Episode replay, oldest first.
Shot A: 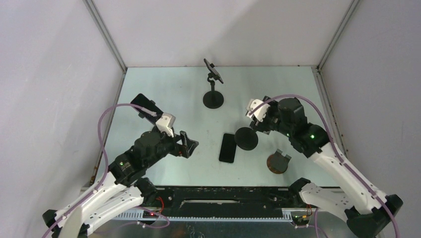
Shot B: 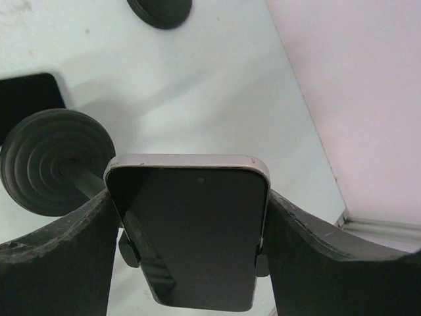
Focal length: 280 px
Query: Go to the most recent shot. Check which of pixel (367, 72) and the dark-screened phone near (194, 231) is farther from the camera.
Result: pixel (367, 72)
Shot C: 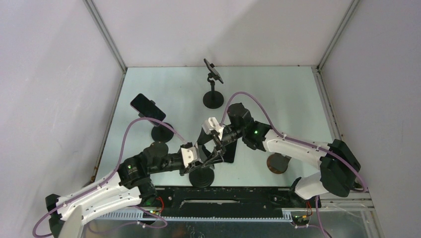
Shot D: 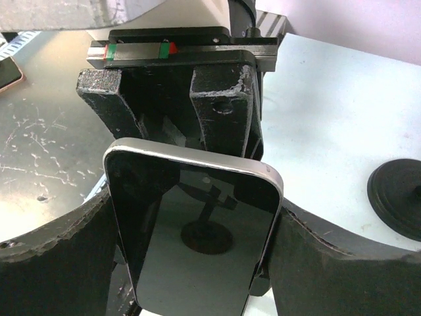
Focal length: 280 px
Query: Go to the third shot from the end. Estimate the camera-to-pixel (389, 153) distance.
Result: 595 millimetres
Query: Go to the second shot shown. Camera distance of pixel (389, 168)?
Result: 612 millimetres
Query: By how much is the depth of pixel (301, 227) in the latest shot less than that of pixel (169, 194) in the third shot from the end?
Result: 29 millimetres
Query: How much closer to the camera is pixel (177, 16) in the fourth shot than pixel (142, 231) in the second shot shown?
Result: 34 millimetres
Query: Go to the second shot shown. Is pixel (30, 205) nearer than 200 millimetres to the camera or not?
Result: nope
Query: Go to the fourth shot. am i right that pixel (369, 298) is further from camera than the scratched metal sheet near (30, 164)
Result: nope
